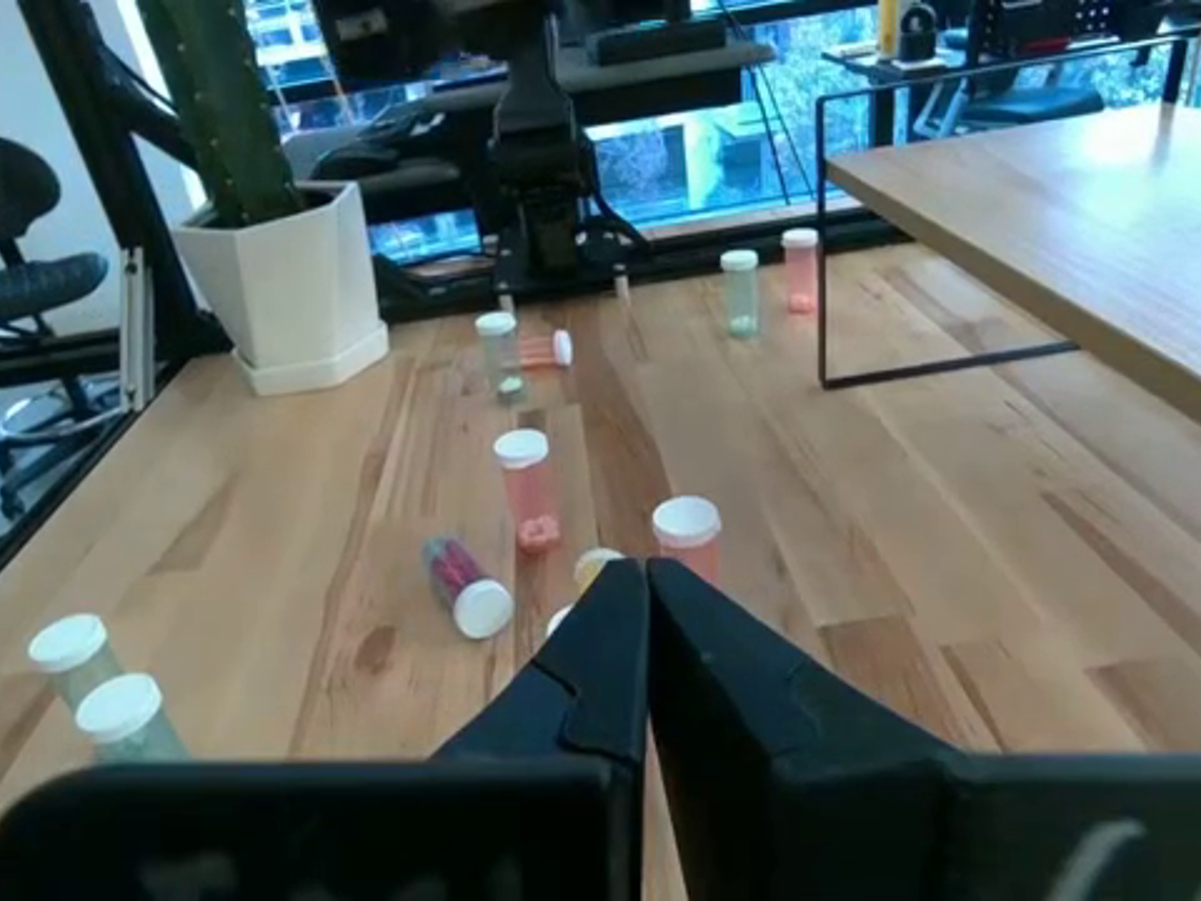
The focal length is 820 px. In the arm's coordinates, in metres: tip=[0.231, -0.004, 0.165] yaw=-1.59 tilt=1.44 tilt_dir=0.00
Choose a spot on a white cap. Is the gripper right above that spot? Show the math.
White cap: at (73, 636)
Going straight down, the gripper lands: below the picture
Error right in the picture ≈ -0.224 m
Error up in the picture ≈ 0.156 m
Picture right, in the arm's axes = (cos(yaw), sin(yaw)) = (cos(-1.59), sin(-1.59)) = (-0.019, -1.000)
Picture up, in the arm's axes = (-sin(yaw), cos(yaw)) = (1.000, -0.019)
Move = error right * picture right + error up * picture up = -0.224 * (-0.019, -1.000) + 0.156 * (1.000, -0.019) = (0.160, 0.221) m
New position = tip + move = (0.231, -0.004) + (0.160, 0.221) = (0.391, 0.217) m
Length of the move = sqrt(0.160^2 + 0.221^2) = 0.273 m
Lined up (within 0.02 m)? 0.273 >= 0.02, so no
